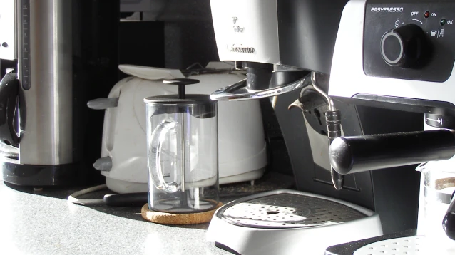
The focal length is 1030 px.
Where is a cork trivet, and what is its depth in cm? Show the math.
Pixel: (177, 216)
Edge pixels: (141, 215), (212, 216)
Span in the image = √((212 - 141)² + (216 - 215)²) = 71 px
Real span ≈ 9.2 cm
Distance from the camera = focal length × real span / span in the image = 1030 × 9.2 / 71 = 133.5 cm
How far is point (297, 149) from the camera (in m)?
1.335
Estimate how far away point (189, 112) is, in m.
1.396
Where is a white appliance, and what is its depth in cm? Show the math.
Pixel: (134, 127)
Edge pixels: (104, 125), (262, 128)
Span in the image = √((262 - 104)² + (128 - 125)²) = 158 px
Real span ≈ 23.1 cm
Distance from the camera = focal length × real span / span in the image = 1030 × 23.1 / 158 = 150.6 cm
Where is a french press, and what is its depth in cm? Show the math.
Pixel: (182, 151)
Edge pixels: (181, 78), (184, 212)
Span in the image = √((184 - 181)² + (212 - 78)²) = 134 px
Real span ≈ 18.3 cm
Distance from the camera = focal length × real span / span in the image = 1030 × 18.3 / 134 = 140.7 cm
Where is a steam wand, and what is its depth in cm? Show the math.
Pixel: (331, 127)
Edge pixels: (314, 71), (341, 188)
Span in the image = √((341 - 314)² + (188 - 71)²) = 120 px
Real span ≈ 12.8 cm
Distance from the camera = focal length × real span / span in the image = 1030 × 12.8 / 120 = 109.9 cm
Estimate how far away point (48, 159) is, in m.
1.552
